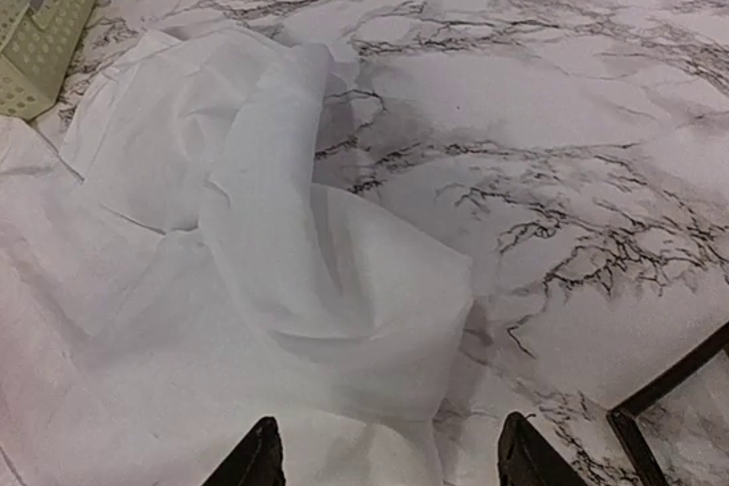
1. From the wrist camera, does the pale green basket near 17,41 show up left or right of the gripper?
left
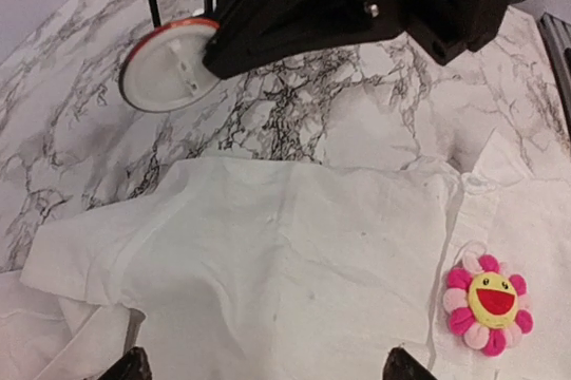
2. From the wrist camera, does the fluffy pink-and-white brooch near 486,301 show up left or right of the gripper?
right
